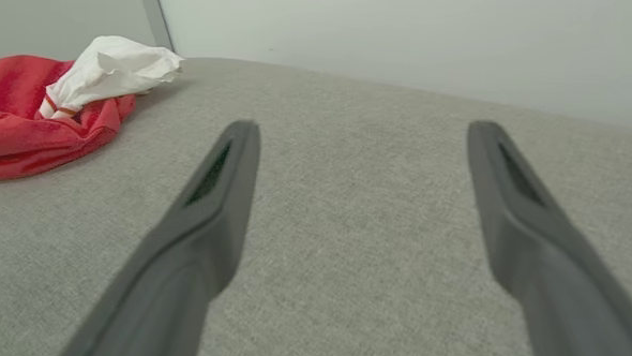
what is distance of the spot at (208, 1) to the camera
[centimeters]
Approximately 90cm.
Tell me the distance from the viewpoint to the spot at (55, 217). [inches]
It's roughly 15in from the lens.
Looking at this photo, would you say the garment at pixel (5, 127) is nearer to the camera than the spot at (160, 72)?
Yes
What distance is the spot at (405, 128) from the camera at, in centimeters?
About 41cm from the camera.
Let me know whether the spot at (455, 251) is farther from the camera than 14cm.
Yes
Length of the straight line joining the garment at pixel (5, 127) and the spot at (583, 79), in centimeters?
They're about 55cm apart.
